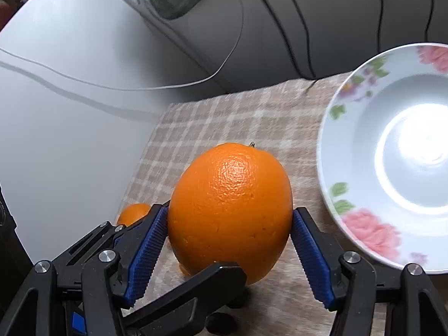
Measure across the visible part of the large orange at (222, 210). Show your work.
Physical span ≈ 6.0 cm
Edges: (170, 201), (291, 222)
Apparent span = √((291 − 170)² + (222 − 201)²) = 123 px
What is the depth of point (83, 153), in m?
0.366
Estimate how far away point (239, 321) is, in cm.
16.3
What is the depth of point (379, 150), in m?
0.155
